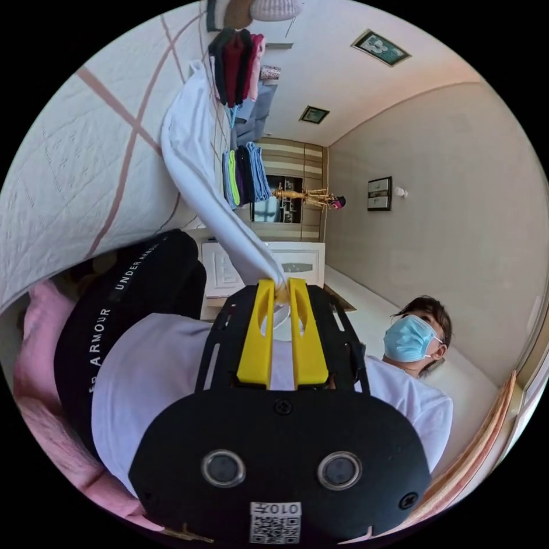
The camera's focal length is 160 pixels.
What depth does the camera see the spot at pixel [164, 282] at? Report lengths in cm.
31.7 cm
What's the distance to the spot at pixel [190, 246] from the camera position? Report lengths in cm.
45.7 cm
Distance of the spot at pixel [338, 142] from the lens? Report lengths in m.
2.912 m
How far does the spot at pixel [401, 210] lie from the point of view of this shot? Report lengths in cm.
176.5 cm
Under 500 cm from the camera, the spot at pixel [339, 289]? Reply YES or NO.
YES
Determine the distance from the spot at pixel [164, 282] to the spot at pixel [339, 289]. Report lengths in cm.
276.0 cm
